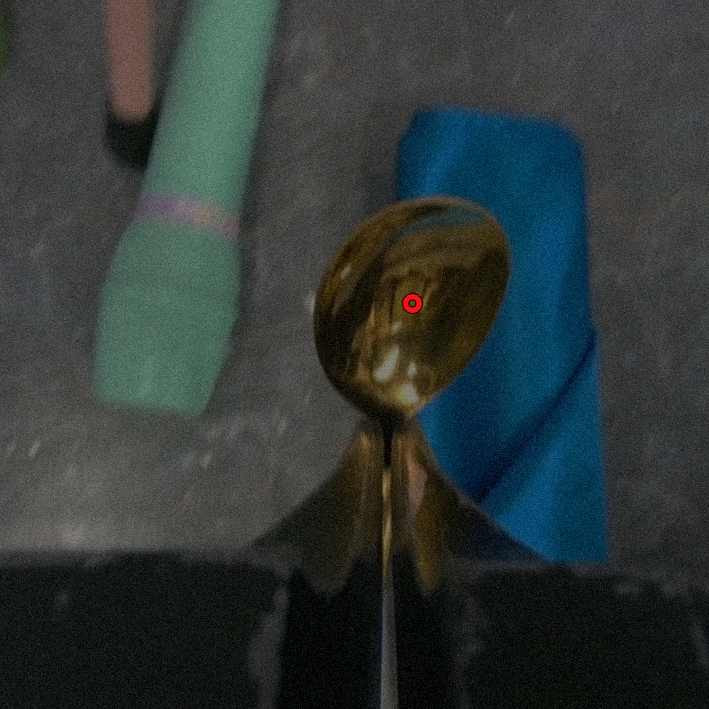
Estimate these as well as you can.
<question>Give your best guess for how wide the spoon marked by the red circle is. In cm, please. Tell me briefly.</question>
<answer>Approximately 4.7 centimetres.</answer>
